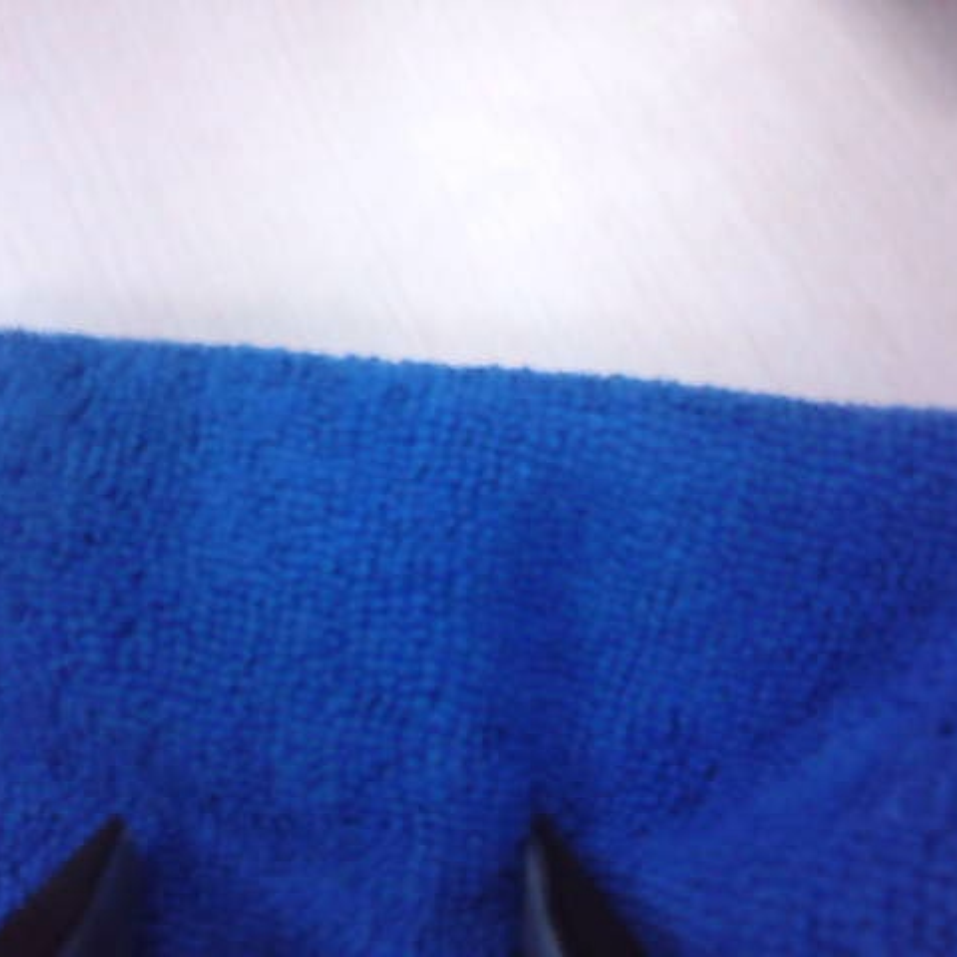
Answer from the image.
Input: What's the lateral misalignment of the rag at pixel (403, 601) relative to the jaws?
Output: right by 7mm
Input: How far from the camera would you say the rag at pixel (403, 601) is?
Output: roughly 101mm
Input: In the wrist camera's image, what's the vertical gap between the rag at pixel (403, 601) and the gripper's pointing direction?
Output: up by 17mm
